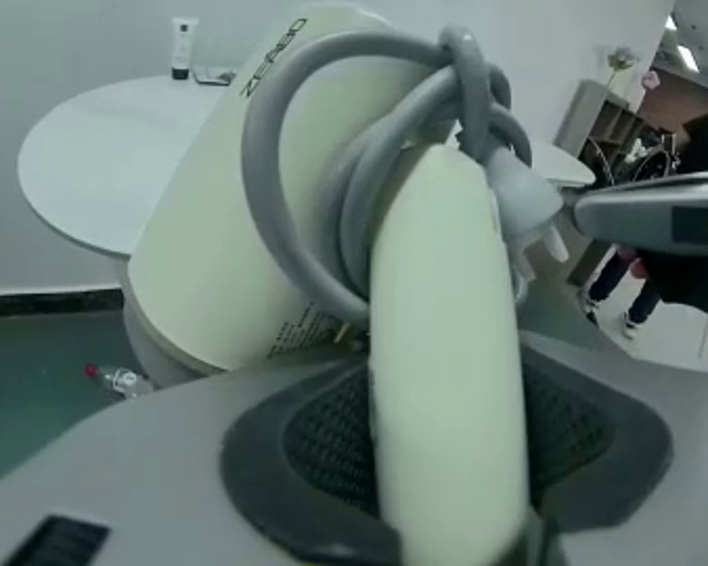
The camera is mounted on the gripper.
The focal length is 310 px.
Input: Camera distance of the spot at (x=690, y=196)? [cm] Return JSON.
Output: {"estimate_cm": 9.2}
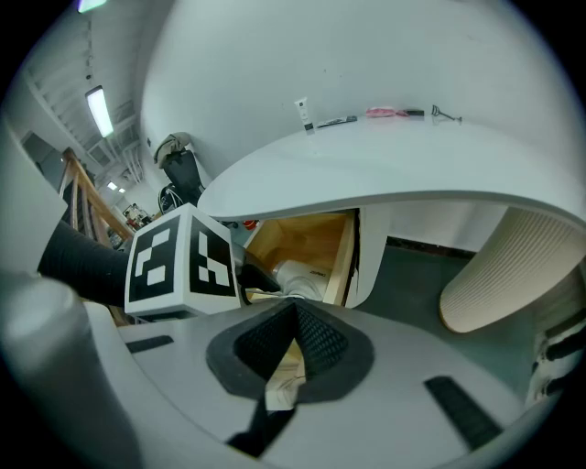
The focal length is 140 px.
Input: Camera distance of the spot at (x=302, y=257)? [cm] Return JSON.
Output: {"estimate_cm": 35.0}
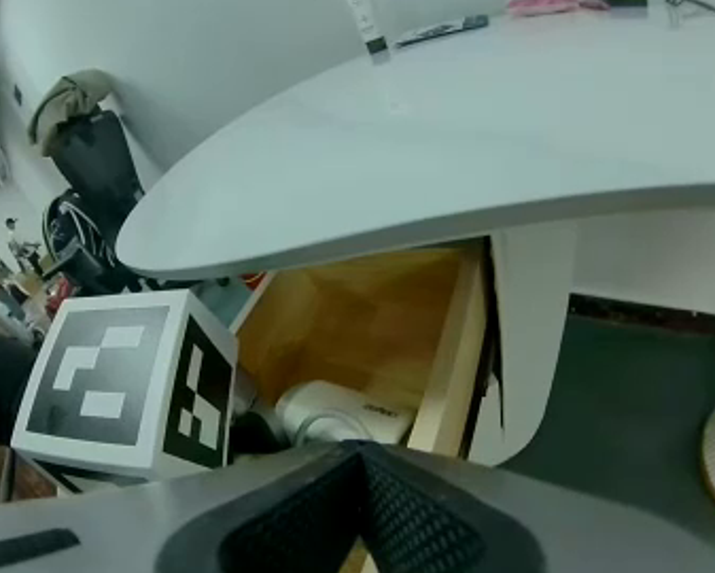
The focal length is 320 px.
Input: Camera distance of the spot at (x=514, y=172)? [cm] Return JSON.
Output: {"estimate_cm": 9.4}
